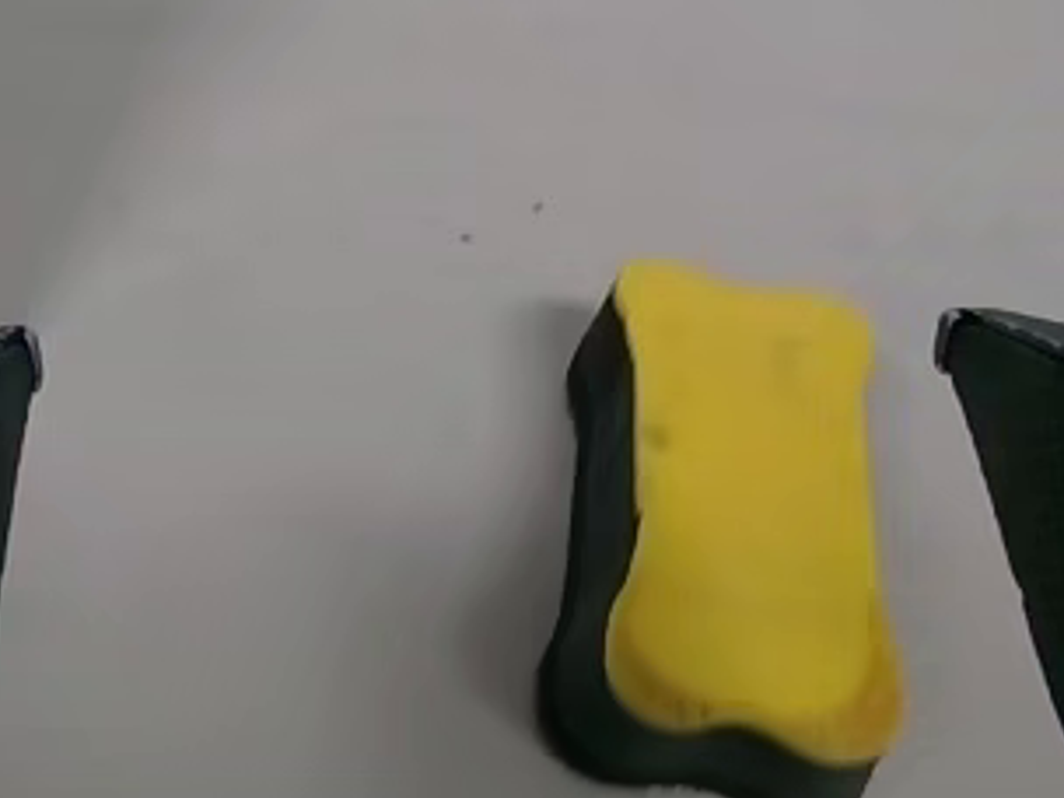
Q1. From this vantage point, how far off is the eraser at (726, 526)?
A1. About 16.2 centimetres.

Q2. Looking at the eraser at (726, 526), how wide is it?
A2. About 3.7 centimetres.

